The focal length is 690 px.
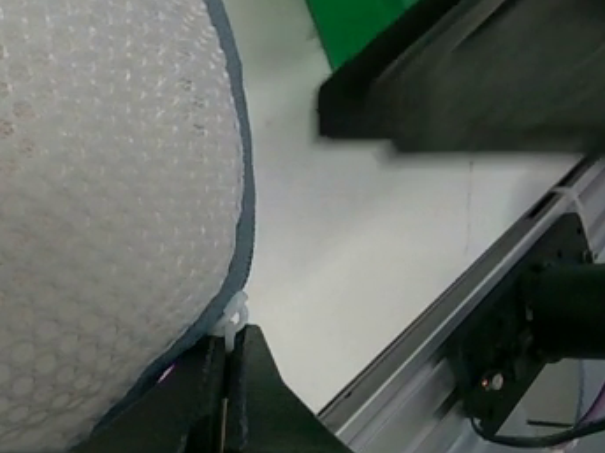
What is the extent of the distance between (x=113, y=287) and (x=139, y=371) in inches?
0.59

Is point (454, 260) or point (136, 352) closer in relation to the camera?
point (136, 352)

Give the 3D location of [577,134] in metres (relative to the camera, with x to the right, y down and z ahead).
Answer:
(0.040, -0.013, 0.103)

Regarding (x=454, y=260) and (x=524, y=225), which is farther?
(x=524, y=225)

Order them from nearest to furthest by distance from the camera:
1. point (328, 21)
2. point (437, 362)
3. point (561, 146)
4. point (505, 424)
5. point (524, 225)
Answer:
point (561, 146), point (328, 21), point (437, 362), point (505, 424), point (524, 225)

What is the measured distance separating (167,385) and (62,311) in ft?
0.07

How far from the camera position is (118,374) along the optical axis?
0.11 meters

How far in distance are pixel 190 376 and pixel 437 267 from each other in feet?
1.08

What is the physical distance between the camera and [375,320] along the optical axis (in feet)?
1.23

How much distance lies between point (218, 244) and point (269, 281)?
196mm

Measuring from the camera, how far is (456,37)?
10.0 centimetres

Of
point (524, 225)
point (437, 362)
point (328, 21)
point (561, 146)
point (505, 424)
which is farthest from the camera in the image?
point (524, 225)

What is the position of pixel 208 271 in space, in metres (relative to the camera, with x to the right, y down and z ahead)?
(-0.017, 0.008, 0.126)

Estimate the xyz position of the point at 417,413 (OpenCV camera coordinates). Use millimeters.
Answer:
(65, 106, 391)

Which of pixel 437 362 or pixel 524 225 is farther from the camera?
pixel 524 225

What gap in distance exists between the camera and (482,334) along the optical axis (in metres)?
0.43

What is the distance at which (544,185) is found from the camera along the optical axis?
533 mm

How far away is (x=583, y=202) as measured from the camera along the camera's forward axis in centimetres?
56.7

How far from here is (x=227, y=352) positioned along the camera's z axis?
0.12 m

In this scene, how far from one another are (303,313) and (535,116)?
242 mm

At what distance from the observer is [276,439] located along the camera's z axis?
8.3 centimetres

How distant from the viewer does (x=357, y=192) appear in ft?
1.23

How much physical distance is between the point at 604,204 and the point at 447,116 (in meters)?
0.55
